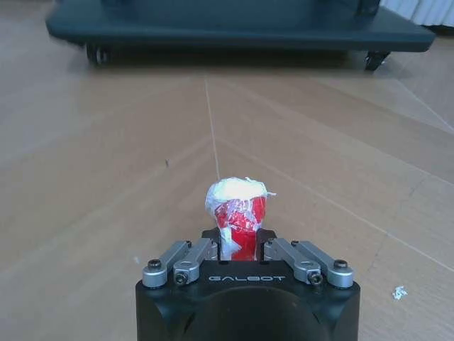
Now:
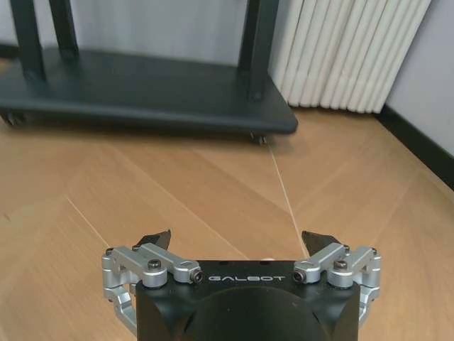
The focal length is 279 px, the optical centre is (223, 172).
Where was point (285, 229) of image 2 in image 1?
out of view
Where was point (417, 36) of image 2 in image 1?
out of view
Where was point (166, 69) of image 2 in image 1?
out of view
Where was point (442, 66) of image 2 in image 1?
out of view
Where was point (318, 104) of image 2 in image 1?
[426, 20]
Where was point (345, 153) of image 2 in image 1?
out of view
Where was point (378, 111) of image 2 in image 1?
out of view
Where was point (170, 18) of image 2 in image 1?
out of view
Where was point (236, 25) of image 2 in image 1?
out of view
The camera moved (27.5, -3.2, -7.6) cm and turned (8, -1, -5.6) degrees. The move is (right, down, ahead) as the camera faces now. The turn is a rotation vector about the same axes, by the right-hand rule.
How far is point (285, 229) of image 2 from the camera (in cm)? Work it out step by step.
Match in image 1: out of view, so can't triangulate
Depth ≈ 41.9 cm
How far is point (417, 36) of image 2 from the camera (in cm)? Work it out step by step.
Match in image 1: out of view, so can't triangulate
Depth ≈ 70.0 cm
